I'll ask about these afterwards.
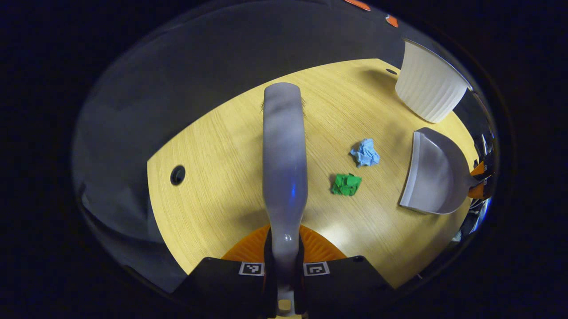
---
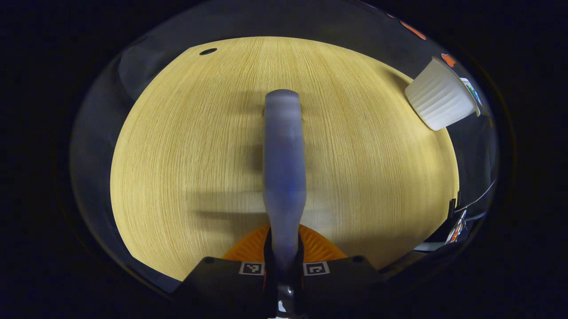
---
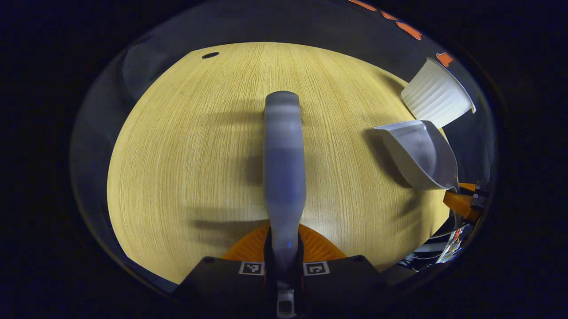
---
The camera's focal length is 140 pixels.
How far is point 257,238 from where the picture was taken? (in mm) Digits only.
95
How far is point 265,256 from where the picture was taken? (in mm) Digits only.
75
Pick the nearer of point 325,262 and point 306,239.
point 325,262
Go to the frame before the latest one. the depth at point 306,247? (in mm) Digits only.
86
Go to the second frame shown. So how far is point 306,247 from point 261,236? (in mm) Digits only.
38
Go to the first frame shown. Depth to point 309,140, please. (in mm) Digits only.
207
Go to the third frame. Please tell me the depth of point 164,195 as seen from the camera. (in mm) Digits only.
125
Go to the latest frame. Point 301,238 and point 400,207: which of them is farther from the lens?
point 400,207
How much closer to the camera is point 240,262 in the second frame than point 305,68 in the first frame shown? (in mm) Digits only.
239
